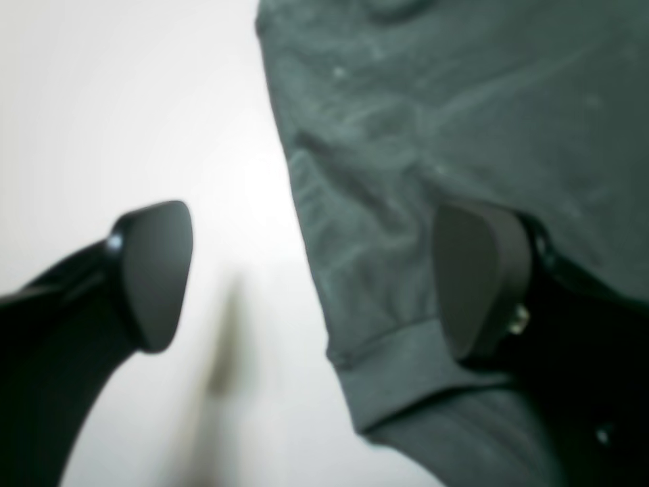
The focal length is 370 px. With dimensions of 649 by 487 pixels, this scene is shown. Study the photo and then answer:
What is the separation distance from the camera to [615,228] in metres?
0.110

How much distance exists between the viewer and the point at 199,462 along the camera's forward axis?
0.121 m

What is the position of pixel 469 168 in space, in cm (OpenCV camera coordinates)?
(4.9, -2.5, 12.5)

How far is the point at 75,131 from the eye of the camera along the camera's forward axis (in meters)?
0.177

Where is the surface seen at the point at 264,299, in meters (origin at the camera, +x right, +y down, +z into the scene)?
(-0.021, 0.020, 0.128)

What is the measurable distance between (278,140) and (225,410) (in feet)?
0.325

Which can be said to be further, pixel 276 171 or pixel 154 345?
pixel 276 171

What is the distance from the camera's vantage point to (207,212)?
14.3 cm

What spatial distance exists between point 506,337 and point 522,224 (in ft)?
0.076

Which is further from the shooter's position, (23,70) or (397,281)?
(23,70)

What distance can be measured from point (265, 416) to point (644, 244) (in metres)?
0.126

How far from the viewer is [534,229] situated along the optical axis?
0.229 ft

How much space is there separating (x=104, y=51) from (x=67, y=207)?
0.274 feet

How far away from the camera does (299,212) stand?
0.435 ft

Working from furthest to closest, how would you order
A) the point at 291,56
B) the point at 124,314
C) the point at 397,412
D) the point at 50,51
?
1. the point at 50,51
2. the point at 291,56
3. the point at 397,412
4. the point at 124,314

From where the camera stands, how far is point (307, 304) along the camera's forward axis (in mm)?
124

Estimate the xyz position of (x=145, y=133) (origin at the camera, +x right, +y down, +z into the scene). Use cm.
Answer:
(-8.0, -4.9, 16.3)

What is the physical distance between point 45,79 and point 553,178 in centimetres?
24.4

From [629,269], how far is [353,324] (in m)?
0.082

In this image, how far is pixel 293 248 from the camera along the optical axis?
0.426 ft

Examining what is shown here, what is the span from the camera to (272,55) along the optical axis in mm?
152

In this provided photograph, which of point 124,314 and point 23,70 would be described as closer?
point 124,314

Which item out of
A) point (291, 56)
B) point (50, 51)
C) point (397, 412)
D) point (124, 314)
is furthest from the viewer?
point (50, 51)
